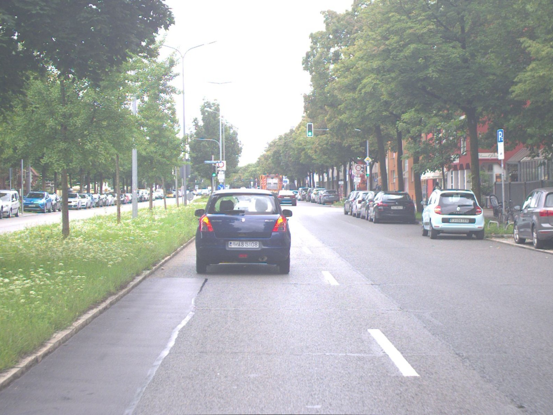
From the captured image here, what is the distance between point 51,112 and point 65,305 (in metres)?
13.9

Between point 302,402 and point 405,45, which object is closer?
point 302,402

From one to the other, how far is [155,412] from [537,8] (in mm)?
35731

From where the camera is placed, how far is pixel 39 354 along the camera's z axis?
10041mm

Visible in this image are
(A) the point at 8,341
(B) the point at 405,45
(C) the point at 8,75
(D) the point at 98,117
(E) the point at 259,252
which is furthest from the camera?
(B) the point at 405,45

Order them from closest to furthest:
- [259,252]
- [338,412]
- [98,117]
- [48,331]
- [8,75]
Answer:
[338,412] < [48,331] < [8,75] < [259,252] < [98,117]

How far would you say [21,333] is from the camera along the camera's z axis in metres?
9.95

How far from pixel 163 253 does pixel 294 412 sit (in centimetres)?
1407

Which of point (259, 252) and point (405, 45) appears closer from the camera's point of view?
point (259, 252)

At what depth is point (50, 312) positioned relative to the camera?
1161 cm

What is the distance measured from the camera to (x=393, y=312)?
569 inches

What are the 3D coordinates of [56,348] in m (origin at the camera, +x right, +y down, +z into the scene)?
(-1.94, 1.23, 10.46)

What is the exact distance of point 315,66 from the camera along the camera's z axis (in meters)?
73.4

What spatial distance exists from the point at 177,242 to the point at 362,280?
299 inches

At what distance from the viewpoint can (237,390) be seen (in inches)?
352

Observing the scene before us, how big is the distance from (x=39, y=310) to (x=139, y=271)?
6.01 metres

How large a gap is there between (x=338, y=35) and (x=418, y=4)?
101 feet

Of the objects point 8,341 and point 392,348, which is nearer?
point 8,341

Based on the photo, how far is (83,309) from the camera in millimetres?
12791

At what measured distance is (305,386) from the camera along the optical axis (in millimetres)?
8975

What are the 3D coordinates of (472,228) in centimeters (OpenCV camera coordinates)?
(597, 64, 3617)

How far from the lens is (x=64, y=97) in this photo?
2581 centimetres

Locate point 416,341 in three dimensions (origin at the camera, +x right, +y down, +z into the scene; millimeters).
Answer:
(1387, 1313, 11728)
